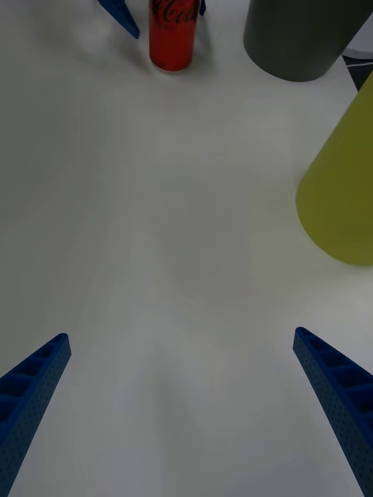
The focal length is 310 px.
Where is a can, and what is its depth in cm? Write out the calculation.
Location: (171, 29)
Endpoints: (149, 35), (194, 35)
Apparent size = 194 - 149 = 45 px
Physical size ≈ 6.1 cm
Distance from the camera = focal length · physical size / apparent size = 310 · 6.1 / 45 = 42.0 cm
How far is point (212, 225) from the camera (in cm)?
37.1
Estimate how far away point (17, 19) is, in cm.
44.0
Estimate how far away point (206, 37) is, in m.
0.497
